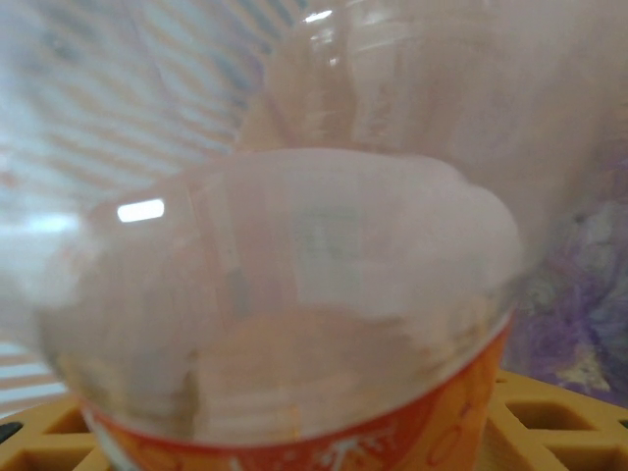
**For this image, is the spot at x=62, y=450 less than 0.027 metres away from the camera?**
No.

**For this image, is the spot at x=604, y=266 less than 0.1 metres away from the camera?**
No.

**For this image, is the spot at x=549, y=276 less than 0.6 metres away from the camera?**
Yes.

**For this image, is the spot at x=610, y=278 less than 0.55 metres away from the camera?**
Yes.

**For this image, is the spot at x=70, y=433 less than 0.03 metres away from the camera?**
No.

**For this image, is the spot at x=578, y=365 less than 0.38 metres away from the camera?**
Yes.

